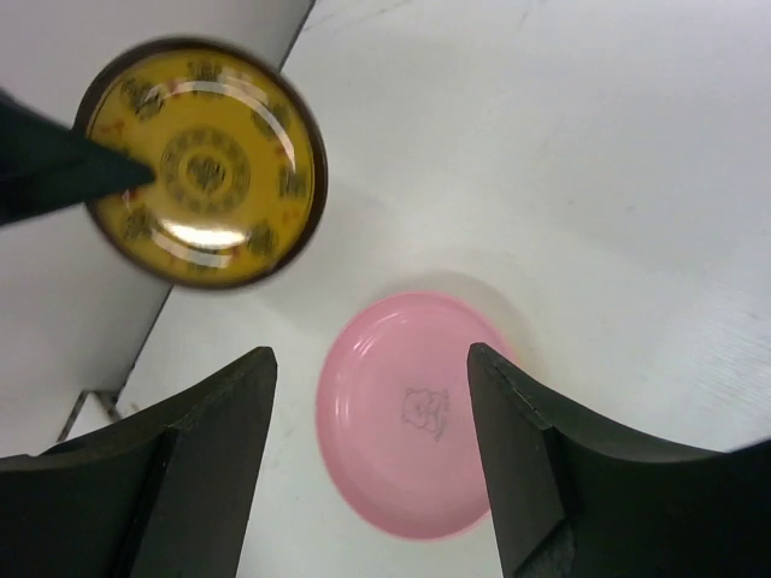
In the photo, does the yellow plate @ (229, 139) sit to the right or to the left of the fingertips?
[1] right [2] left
2
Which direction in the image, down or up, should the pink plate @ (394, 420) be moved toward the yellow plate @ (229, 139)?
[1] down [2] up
2
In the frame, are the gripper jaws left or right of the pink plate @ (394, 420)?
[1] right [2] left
2
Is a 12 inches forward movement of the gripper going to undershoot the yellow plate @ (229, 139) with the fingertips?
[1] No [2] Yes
1
